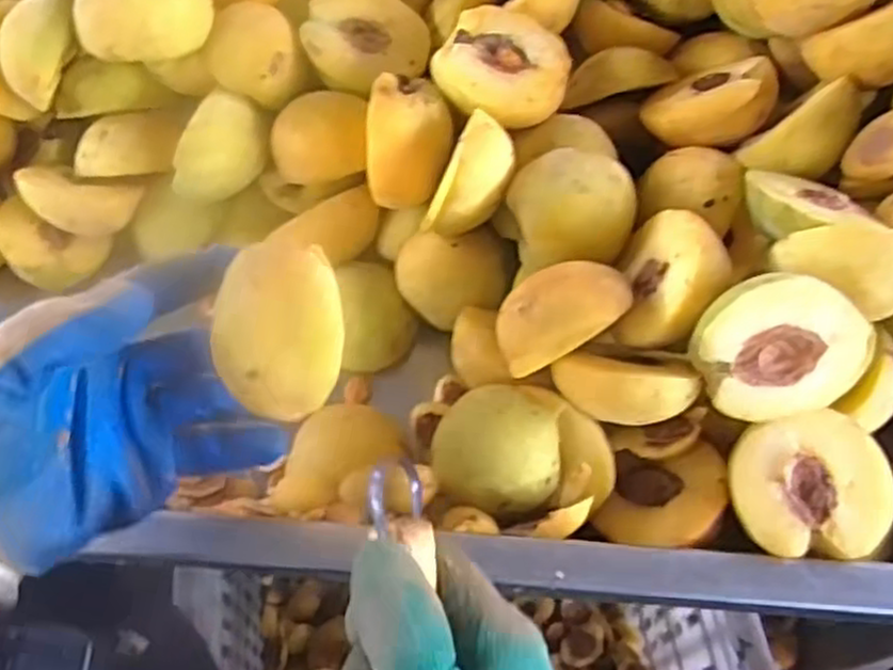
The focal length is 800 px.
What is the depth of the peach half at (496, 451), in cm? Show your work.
Edge pixels: (497, 384), (497, 516)
Physical size ≈ 6.1 cm
Size in the image = 516 - 384 = 132 px
Depth = focal length · physical size / size in the image = 800 · 6.1 / 132 = 37.0 cm
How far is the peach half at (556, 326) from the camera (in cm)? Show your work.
Edge pixels: (499, 351), (625, 275)
Physical size ≈ 6.7 cm
Size in the image = √((625 - 499)² + (351 - 275)²) = 147 px
Depth = focal length · physical size / size in the image = 800 · 6.7 / 147 = 36.5 cm
